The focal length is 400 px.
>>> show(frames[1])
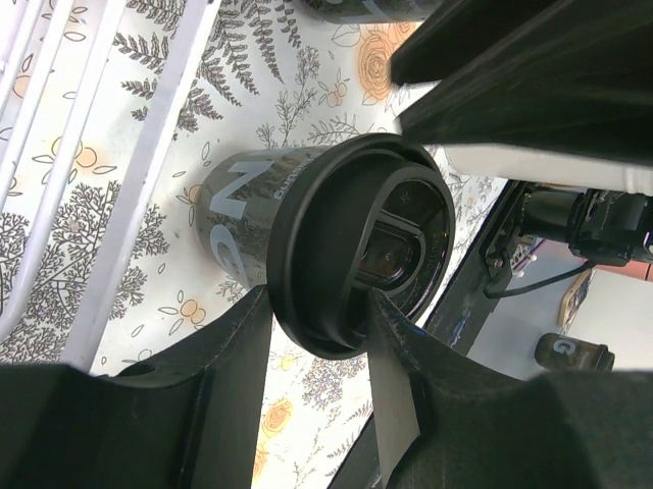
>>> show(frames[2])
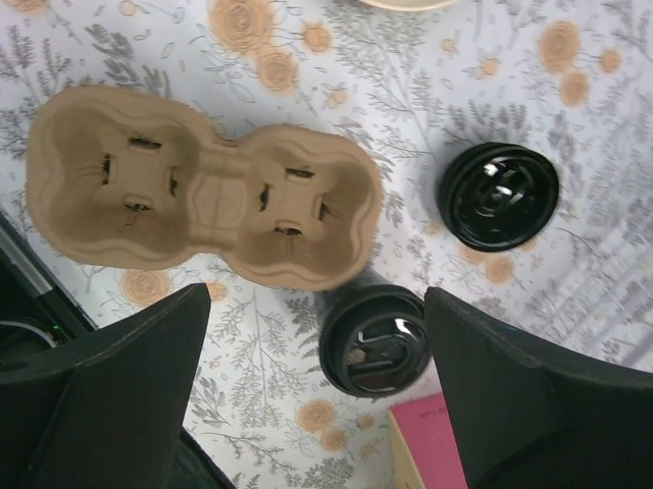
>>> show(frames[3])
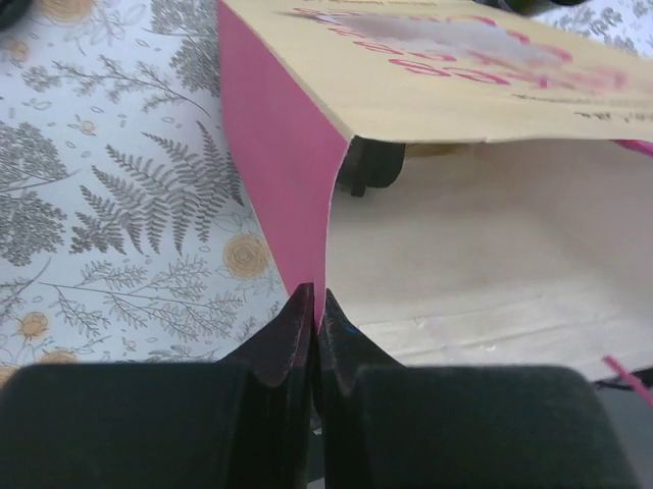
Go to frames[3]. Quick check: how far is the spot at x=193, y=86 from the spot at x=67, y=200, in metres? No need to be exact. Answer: Roughly 0.13m
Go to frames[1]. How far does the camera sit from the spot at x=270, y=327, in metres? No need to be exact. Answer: Roughly 0.14m
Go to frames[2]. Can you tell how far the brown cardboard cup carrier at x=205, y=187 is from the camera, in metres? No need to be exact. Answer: Roughly 0.25m
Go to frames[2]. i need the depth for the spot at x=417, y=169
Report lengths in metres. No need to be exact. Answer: Roughly 0.35m
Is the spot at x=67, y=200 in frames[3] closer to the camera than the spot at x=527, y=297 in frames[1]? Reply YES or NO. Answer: YES
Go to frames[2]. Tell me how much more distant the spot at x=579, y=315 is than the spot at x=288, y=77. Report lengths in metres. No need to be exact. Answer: Roughly 0.13m
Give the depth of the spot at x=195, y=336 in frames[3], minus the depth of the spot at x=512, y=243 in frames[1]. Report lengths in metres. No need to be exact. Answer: -0.14m
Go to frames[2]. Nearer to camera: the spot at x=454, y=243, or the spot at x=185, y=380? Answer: The spot at x=185, y=380
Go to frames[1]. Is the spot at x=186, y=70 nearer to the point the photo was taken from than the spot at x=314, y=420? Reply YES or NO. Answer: YES
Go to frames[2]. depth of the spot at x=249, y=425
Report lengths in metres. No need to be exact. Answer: Roughly 0.40m
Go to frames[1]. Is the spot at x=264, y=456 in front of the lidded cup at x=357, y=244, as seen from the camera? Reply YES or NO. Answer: NO
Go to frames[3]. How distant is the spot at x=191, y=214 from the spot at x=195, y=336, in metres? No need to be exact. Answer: Roughly 0.11m
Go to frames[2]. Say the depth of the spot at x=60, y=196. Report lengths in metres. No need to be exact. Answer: Roughly 0.24m
